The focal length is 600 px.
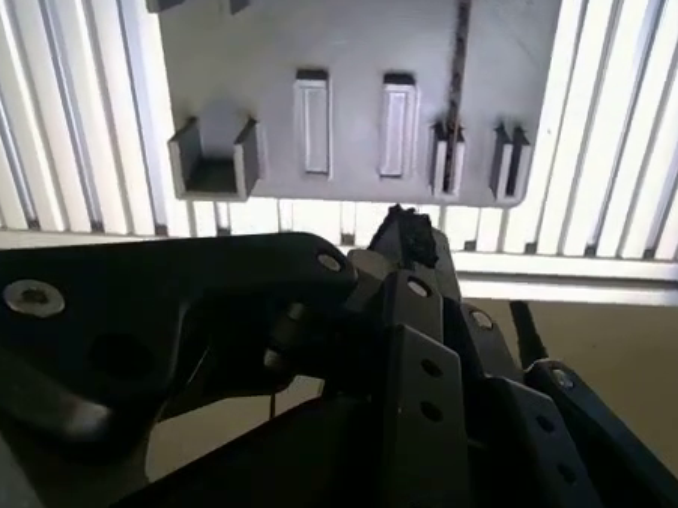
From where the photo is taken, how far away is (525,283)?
0.39 metres

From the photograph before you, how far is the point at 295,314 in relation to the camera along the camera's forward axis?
103mm

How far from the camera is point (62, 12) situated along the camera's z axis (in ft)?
1.07

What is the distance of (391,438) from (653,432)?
163.9cm

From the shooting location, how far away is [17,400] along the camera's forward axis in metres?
0.07

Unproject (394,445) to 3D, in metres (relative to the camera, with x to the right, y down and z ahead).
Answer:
(0.007, 0.023, 0.071)

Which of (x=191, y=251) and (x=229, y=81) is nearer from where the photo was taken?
(x=191, y=251)

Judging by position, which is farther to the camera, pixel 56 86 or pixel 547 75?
pixel 56 86

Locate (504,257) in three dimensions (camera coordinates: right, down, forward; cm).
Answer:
(10.8, 0.3, 38.1)

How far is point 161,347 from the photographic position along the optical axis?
0.249ft

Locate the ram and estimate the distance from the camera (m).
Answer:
(463,20), 0.304 m

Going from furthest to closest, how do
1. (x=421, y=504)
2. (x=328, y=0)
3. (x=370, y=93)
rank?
(x=370, y=93) > (x=328, y=0) > (x=421, y=504)

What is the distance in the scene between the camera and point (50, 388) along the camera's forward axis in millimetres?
66

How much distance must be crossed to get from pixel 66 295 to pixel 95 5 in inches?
11.58

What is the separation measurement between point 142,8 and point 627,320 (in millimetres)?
1247

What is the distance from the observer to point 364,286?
0.12m

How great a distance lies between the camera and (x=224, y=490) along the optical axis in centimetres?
6.6
